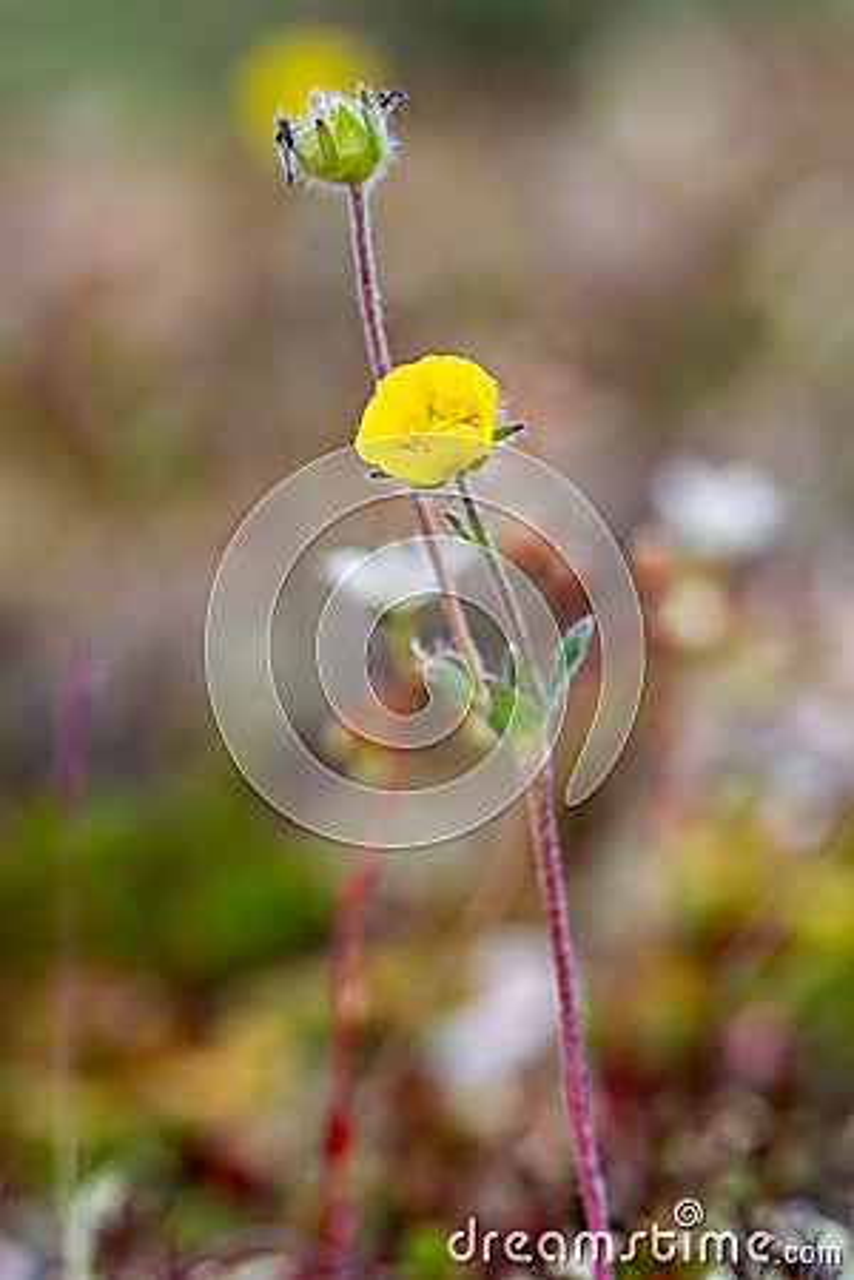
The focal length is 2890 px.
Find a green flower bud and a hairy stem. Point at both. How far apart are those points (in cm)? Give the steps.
Green flower bud: at (343, 137), depth ≈ 26.4 cm
Hairy stem: at (539, 786), depth ≈ 26.7 cm
Gap in the image plane ≈ 6.2 cm
Depth gap = 26.7 - 26.4 = 0.3 cm
Distance = √(gap in the image plane² + depth gap²) = √(6.2² + 0.3²) = 6.2 cm
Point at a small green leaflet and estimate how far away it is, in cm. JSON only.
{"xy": [570, 655], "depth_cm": 26.5}
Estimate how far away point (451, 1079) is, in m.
0.387
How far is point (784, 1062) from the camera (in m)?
0.372
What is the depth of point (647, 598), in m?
0.354
